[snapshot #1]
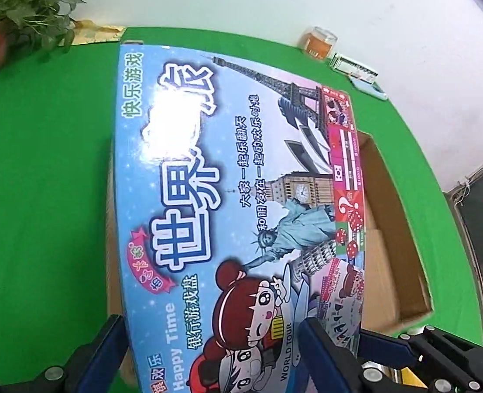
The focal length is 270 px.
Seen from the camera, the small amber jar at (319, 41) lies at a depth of 74.9 centimeters.
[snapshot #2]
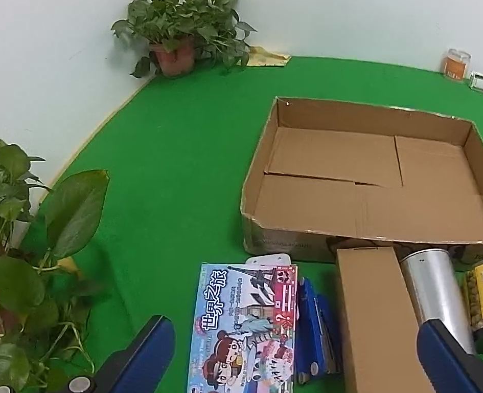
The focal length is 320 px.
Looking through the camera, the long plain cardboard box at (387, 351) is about 26.2 centimeters away.
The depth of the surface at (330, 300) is 39.4 centimeters.
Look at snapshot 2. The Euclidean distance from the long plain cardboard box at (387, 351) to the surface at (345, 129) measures 49.6 centimeters.
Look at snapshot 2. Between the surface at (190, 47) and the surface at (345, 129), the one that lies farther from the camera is the surface at (190, 47).
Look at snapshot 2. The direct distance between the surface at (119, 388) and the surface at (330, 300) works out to 36.9 centimeters.
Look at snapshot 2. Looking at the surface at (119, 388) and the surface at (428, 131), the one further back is the surface at (428, 131).
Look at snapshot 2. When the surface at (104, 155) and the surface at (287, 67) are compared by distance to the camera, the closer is the surface at (104, 155).
